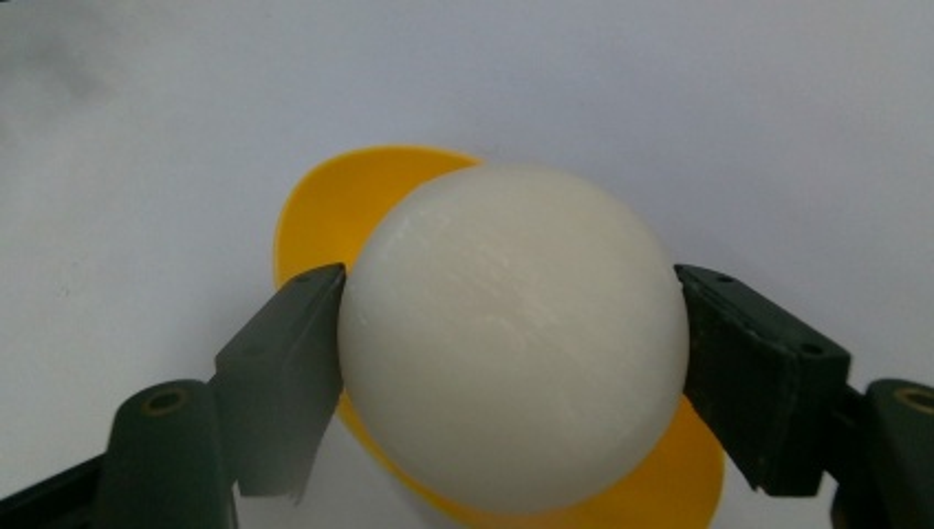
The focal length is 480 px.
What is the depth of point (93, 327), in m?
0.192
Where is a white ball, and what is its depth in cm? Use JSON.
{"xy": [514, 318], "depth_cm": 7.1}
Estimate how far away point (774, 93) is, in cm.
19.4
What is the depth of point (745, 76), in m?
0.198
